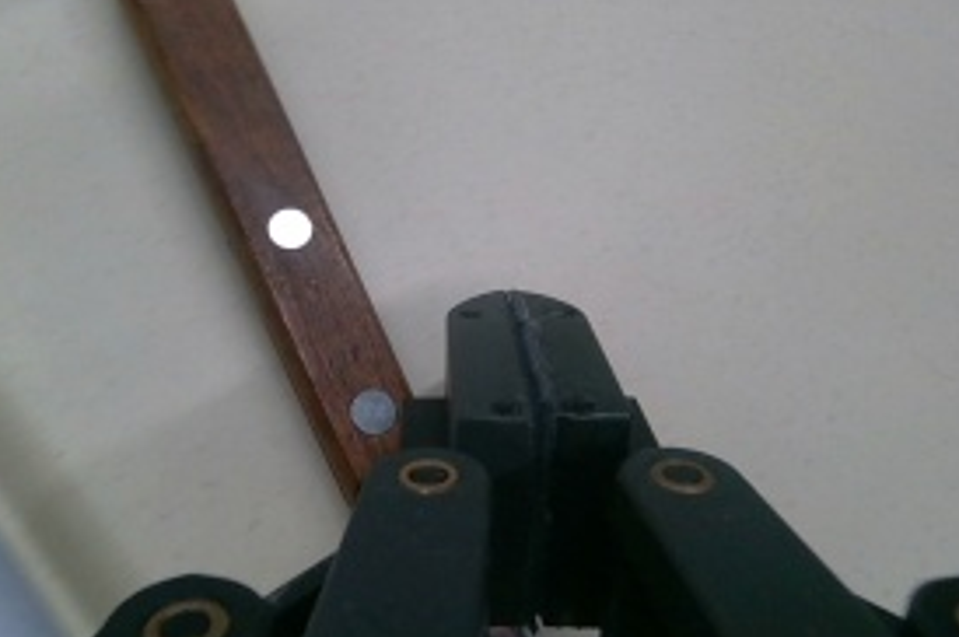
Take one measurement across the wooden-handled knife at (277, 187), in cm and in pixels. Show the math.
True span ≈ 1.2 cm
Opposite edges: (224, 212), (314, 171)
Span in the image = √((314 − 224)² + (212 − 171)²) = 99 px
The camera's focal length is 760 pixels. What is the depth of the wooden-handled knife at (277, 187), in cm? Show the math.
Depth = focal length × true span ÷ span in the image = 760 × 1.2 ÷ 99 = 9.2 cm
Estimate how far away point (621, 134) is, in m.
0.136
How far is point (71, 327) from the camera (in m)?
0.106
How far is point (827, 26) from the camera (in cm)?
15.7
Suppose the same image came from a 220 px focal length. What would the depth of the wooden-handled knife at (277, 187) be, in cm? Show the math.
Depth = focal length × true span ÷ span in the image = 220 × 1.2 ÷ 99 = 2.7 cm
